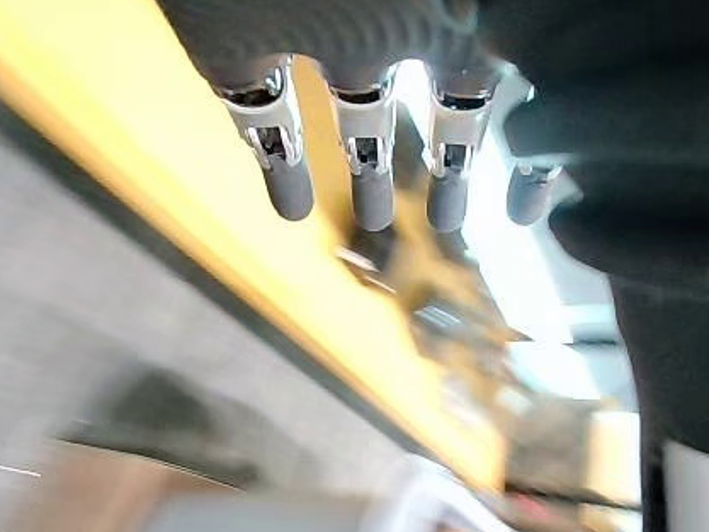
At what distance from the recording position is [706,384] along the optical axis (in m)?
0.055

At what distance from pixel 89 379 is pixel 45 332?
0.259ft

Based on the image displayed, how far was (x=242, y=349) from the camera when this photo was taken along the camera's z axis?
0.867m

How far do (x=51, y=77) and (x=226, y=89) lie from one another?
1.361 feet

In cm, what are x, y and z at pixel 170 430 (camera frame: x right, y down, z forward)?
(-25.7, 23.6, 75.5)

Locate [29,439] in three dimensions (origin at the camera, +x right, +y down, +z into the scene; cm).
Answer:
(-35.9, 19.6, 61.5)

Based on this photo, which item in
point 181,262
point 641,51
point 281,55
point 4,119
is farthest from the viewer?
point 181,262

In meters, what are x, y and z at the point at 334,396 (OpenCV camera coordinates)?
(-0.040, 0.275, 1.062)

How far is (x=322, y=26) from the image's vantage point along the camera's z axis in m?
0.087

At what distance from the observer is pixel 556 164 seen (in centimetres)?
6.6

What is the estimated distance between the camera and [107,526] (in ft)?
1.691

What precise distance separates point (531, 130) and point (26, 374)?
0.685 m

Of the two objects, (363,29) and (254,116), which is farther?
(254,116)

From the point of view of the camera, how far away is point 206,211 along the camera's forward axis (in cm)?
56.5

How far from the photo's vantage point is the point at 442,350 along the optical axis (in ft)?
2.907

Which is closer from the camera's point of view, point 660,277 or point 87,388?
point 660,277

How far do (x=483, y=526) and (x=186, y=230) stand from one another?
42.2cm

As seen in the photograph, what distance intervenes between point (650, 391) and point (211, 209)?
0.545 metres

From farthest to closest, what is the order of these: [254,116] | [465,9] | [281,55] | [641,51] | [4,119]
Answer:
[4,119], [254,116], [281,55], [465,9], [641,51]

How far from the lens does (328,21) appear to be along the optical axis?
8.5 cm

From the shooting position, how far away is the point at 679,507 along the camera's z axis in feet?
0.211
